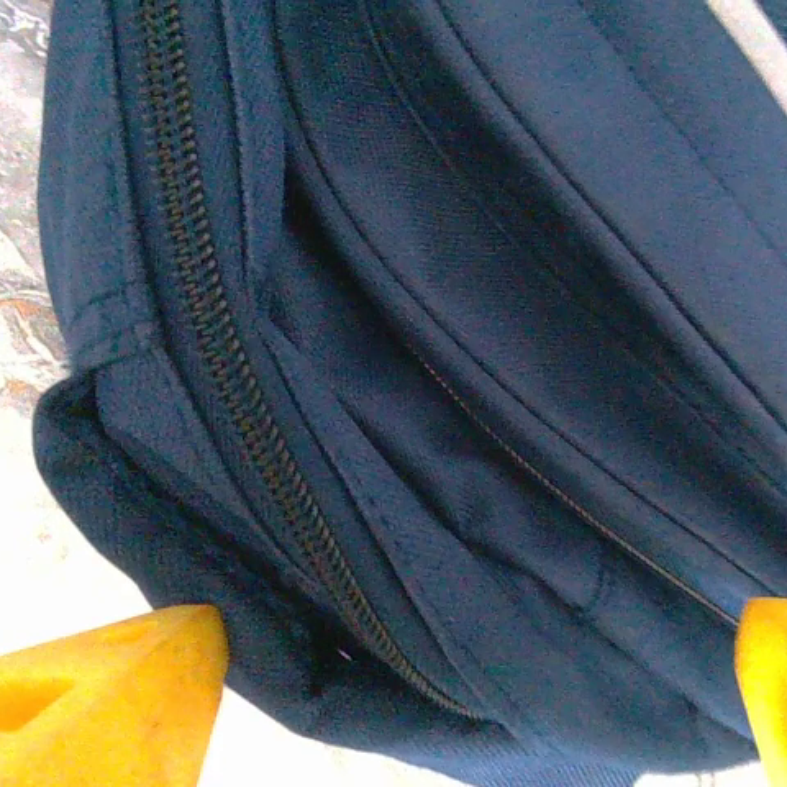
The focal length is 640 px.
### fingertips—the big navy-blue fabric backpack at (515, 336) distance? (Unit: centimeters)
5.2 cm.

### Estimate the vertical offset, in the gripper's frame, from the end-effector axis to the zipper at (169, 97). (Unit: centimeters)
7.0 cm up.

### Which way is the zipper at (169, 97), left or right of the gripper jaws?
Left.

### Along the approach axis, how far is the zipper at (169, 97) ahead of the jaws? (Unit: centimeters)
1.8 cm.

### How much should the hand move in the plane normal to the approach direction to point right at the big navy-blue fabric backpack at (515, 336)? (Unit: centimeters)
0.8 cm right, 3.0 cm up.

